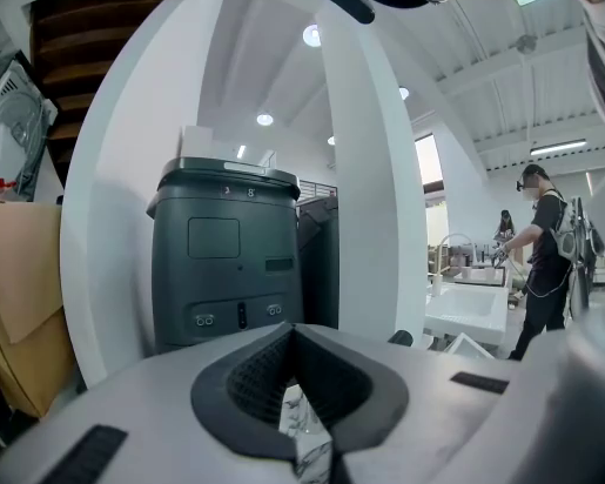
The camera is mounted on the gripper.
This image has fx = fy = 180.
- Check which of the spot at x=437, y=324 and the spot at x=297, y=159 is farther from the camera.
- The spot at x=297, y=159.
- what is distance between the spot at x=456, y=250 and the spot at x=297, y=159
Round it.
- 5.50 m.
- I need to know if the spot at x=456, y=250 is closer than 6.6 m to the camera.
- Yes.
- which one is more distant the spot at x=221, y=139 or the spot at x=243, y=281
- The spot at x=221, y=139.
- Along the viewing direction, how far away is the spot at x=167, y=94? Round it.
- 0.65 m.
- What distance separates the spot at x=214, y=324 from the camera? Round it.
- 0.48 m.
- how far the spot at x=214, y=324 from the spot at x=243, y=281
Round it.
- 0.16 m.
